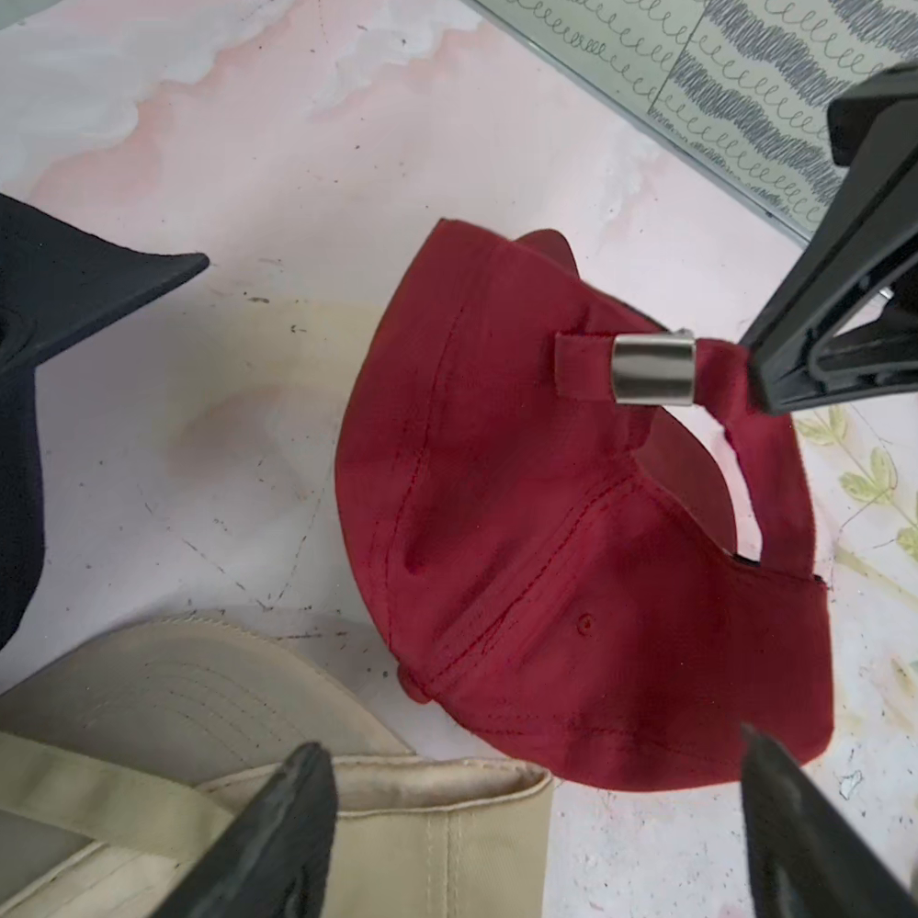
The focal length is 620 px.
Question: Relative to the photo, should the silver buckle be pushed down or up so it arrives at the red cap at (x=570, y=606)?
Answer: down

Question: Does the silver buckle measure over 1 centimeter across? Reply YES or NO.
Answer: YES

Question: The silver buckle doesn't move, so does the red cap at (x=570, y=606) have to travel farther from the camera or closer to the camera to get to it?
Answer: closer

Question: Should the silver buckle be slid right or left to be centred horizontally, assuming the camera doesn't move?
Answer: left

